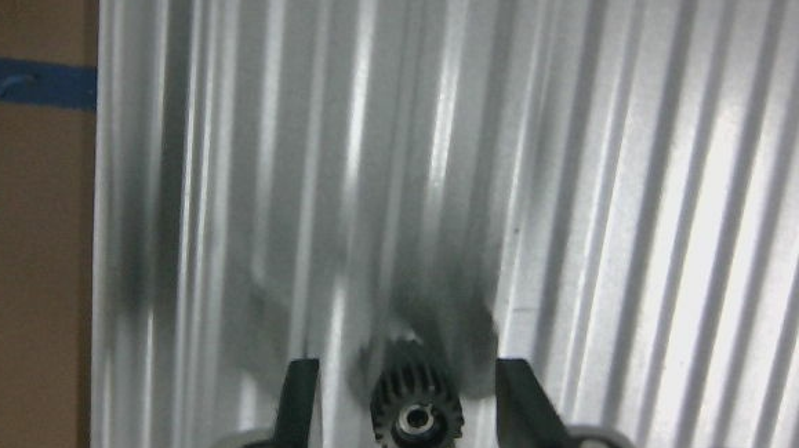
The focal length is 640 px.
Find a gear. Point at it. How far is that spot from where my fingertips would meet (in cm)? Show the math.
Where the fingertips would meet: pixel (407, 396), depth ~ 16.0 cm
Gear: pixel (417, 416), depth ~ 15.4 cm
Forward = object depth - fingertip depth = 15.4 - 16.0 = -0.6 cm
Right of the fingertips ~ 0.2 cm
Down from the fingertips ~ 0.3 cm
Distance = sqrt(forward**2 + right**2 + down**2) = sqrt((-0.6)**2 + 0.2**2 + 0.3**2) = 0.7 cm
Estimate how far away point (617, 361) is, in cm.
15.9
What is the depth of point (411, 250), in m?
0.154
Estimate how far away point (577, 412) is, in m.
0.162
